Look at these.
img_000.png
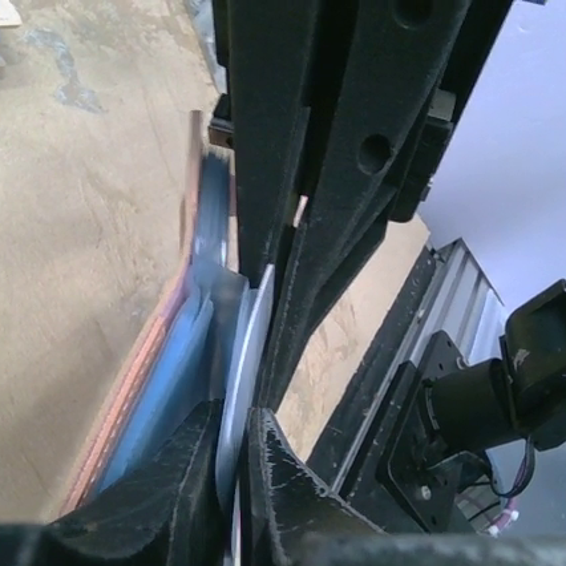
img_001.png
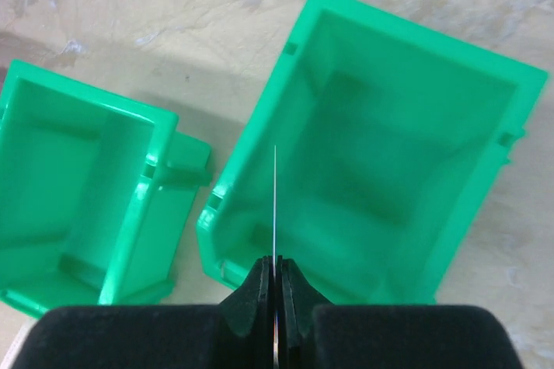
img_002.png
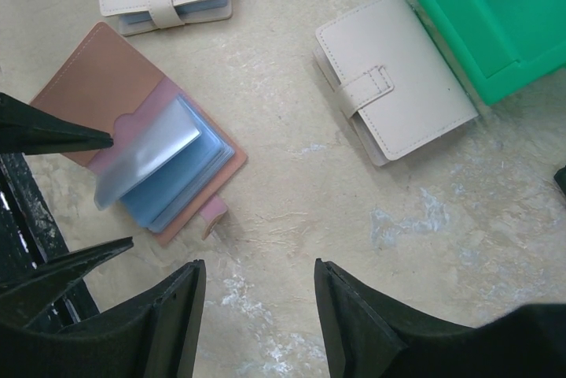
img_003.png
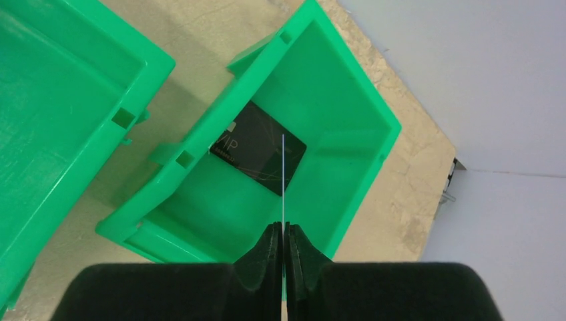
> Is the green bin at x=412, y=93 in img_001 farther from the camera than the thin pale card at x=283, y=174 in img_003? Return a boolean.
false
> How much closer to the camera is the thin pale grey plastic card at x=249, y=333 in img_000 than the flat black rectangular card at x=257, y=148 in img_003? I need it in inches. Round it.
4 in
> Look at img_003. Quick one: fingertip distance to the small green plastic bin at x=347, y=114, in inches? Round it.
roughly 5 in
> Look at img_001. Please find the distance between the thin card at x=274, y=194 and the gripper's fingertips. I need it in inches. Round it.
roughly 4 in
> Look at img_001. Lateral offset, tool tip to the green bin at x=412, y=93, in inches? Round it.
right by 3 in
